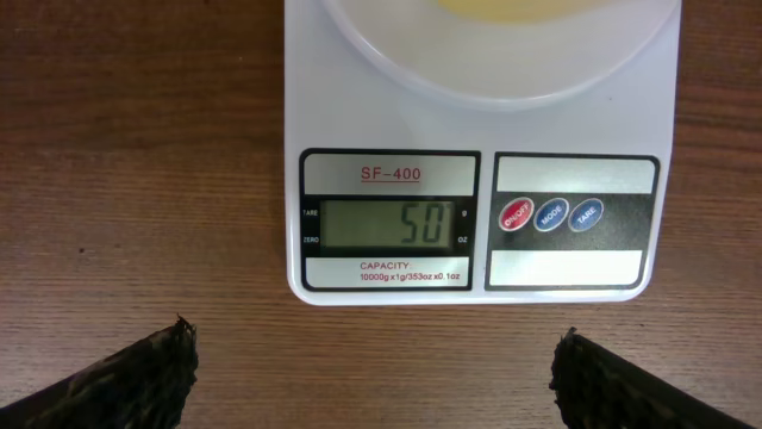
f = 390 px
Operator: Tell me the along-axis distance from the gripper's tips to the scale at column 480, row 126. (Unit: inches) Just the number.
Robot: 3.0
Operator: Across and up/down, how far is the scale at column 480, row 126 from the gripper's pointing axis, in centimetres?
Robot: right 3.8, then up 3.8
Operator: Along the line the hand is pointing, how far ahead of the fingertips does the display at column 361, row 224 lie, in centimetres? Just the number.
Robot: 6.3
